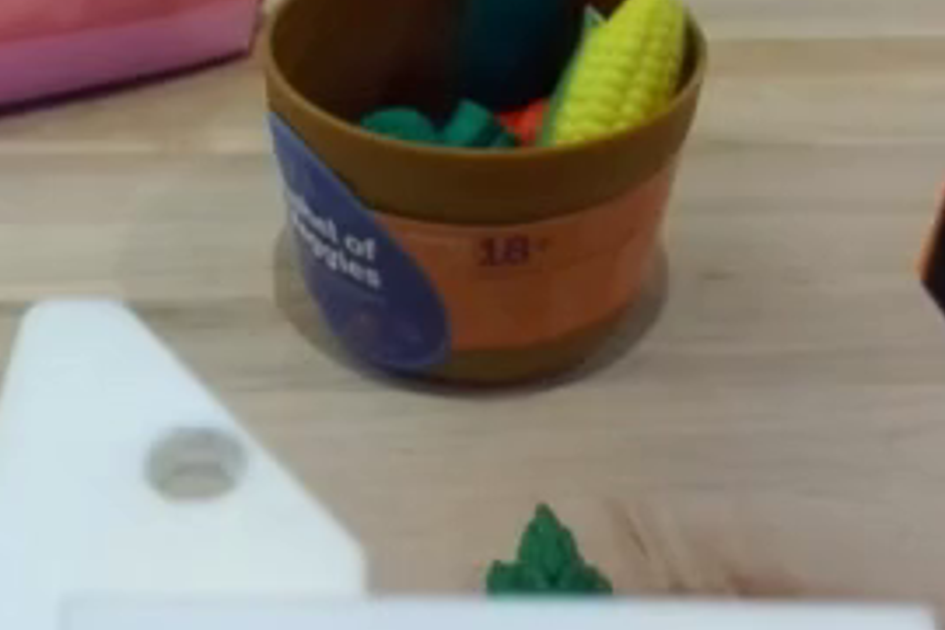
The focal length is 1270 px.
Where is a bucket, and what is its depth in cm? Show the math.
Pixel: (474, 250)
Endpoints: (271, 118), (658, 213)
Apparent size = √((658 − 271)² + (213 − 118)²) = 398 px
Physical size ≈ 12.3 cm
Distance from the camera = focal length × physical size ÷ apparent size = 1270 × 12.3 ÷ 398 = 39.2 cm
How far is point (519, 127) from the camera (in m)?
0.441
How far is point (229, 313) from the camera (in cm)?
43.6
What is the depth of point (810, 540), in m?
0.358
